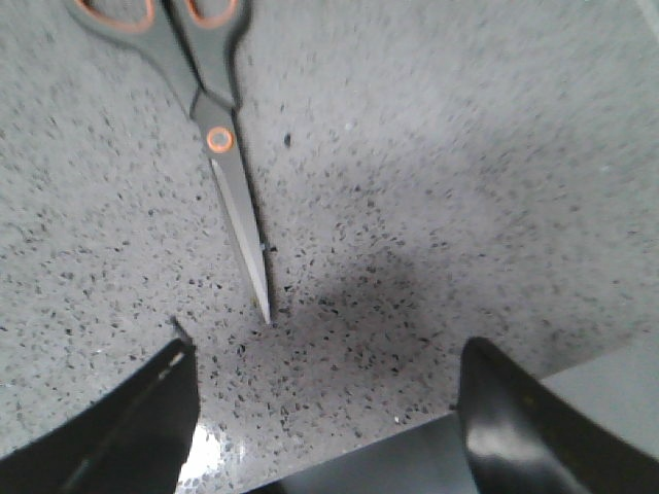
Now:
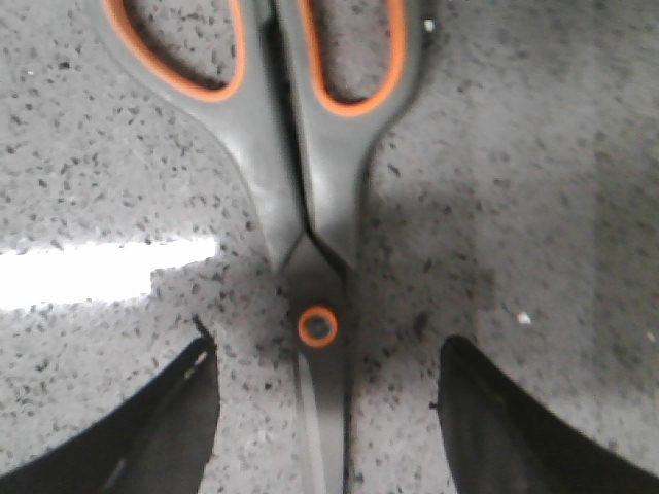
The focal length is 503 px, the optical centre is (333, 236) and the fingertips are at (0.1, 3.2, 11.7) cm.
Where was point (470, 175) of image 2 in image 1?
[292, 55]
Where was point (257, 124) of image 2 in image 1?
[164, 40]
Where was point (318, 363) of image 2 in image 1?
[226, 165]
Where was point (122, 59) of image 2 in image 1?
[80, 16]
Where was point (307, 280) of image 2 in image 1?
[207, 116]
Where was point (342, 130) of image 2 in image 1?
[211, 34]
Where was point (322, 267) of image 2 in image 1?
[215, 107]
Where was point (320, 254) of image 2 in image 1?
[213, 101]
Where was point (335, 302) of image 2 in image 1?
[228, 126]
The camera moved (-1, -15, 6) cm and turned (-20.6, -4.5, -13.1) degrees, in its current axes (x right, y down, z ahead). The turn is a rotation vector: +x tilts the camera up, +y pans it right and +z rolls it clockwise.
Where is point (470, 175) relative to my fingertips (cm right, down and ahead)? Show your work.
Match in image 1: (292, 55)
Lens distortion: small
With the camera's turn undone = (292, 55) rotated by (20.6, 4.5, 13.1) degrees = (403, -191)
Parallax in y = -191 - 175 = -366 px
Pixels from centre = -191 - 236 = -427 px
Depth = (focal length × move down - pixels from centre × move ahead) / parallax = (503 × (-15) - (-427) × 6) / (-366) = (-7545 - (-2562)) / (-366) = -4983 / (-366) = 13.6 cm
Right of the camera = (x - centre x) × depth / focal length = (470 - 333) × 13.6 / 503 = 3.7 cm
Down from the camera = (y - centre y) × depth / focal length = (175 - 236) × 13.6 / 503 = -1.6 cm
From the fingertips = (right, down, depth) - fingertips = (3.7, -1.6, 13.6) - (0.1, 3.2, 11.7) = (3.6, -4.8, 1.9) cm
Between the fingers? no
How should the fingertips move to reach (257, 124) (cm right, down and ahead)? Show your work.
Match in image 1: (164, 40)
Lens distortion: small
With the camera's turn undone = (164, 40) rotated by (20.6, 4.5, 13.1) degrees = (253, -247)
Parallax in y = -247 - 124 = -371 px
Pixels from centre = -247 - 236 = -483 px
Depth = (focal length × move down - pixels from centre × move ahead) / parallax = (503 × (-15) - (-483) × 6) / (-371) = (-7545 - (-2898)) / (-371) = -4647 / (-371) = 12.5 cm
Right of the camera = (x - centre x) × depth / focal length = (257 - 333) × 12.5 / 503 = -1.9 cm
Down from the camera = (y - centre y) × depth / focal length = (124 - 236) × 12.5 / 503 = -2.8 cm
From the fingertips = (right, down, depth) - fingertips = (-1.9, -2.8, 12.5) - (0.1, 3.2, 11.7) = (-2.0, -6.0, 0.8) cm
Between the fingers? no
